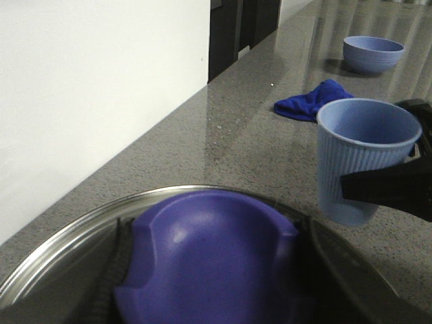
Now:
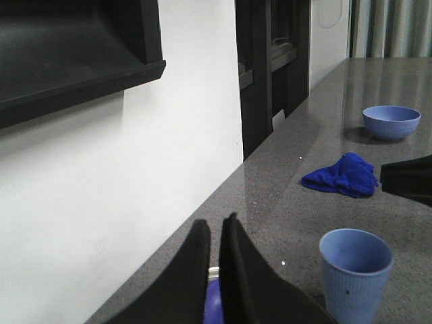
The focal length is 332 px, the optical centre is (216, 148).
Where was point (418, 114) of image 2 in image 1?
[401, 47]
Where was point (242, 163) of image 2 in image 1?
[206, 85]
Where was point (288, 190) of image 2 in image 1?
[258, 116]
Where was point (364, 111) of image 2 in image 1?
[345, 40]
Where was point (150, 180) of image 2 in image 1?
[83, 78]
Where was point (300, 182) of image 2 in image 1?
[271, 109]
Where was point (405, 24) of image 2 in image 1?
out of view
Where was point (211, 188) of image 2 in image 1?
[168, 108]
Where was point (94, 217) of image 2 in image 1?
out of view
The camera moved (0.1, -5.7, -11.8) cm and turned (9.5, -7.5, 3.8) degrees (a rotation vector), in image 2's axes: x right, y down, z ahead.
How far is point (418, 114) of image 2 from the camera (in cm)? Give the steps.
In image 1: (401, 47)
Lens distortion: small
Without the rotation = (401, 47) rotated by (-9.5, 7.5, -3.8) degrees = (448, 85)
Disparity in x = 448 - 418 = 30 px
Pixels from centre = 448 - 216 = 232 px
Depth = (focal length * move right - pixels from centre * move ahead) / disparity = (332 * 0.1 - 232 * (-11.8)) / 30 = (33.2 - (-2737.6)) / 30 = 2770.8 / 30 = 92.4 cm
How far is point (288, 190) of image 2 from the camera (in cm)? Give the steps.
In image 1: (258, 116)
Lens distortion: small
Without the rotation = (258, 116) rotated by (-9.5, 7.5, -3.8) degrees = (303, 167)
Disparity in y = 167 - 190 = -23 px
Pixels from centre = 167 - 148 = 19 px
Depth = (focal length * move down - pixels from centre * move ahead) / disparity = (332 * (-5.7) - 19 * (-11.8)) / (-23) = (-1892.4 - (-224.2)) / (-23) = -1668.2 / (-23) = 72.5 cm
